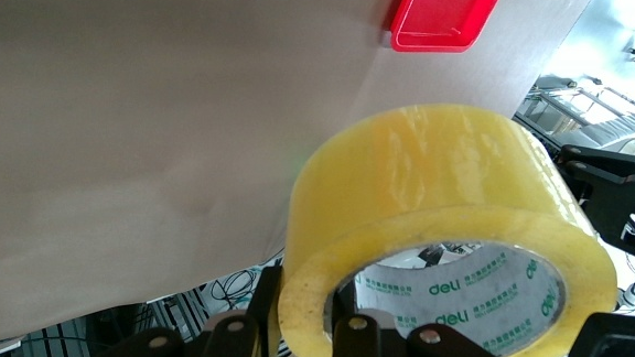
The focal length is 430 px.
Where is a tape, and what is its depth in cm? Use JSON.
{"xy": [436, 206], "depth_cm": 11.0}
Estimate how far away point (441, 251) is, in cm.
19.1
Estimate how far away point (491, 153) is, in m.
0.125
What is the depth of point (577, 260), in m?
0.124
